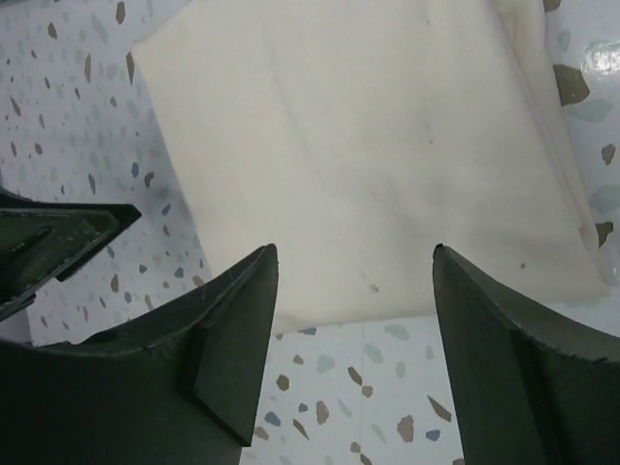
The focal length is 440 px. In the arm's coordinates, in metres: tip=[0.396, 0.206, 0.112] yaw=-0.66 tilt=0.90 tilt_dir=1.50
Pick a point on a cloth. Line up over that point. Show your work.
Cloth: pixel (355, 94)
Where the gripper would land: (449, 218)
Error right in the picture: about -0.048 m
Error up in the picture: about 0.060 m
Picture right, in the arm's axes = (cos(yaw), sin(yaw)) = (cos(-0.66), sin(-0.66)) = (0.790, -0.613)
Picture up, in the arm's axes = (-sin(yaw), cos(yaw)) = (0.613, 0.790)
Move = error right * picture right + error up * picture up = -0.048 * (0.790, -0.613) + 0.060 * (0.613, 0.790) = (-0.001, 0.077) m
Goal = tip + move = (0.396, 0.206) + (-0.001, 0.077) = (0.395, 0.283) m
Distance to move = sqrt((-0.001)^2 + 0.077^2) = 0.077 m
Lined up before the move (within 0.02 m)? 0.077 >= 0.02, so no
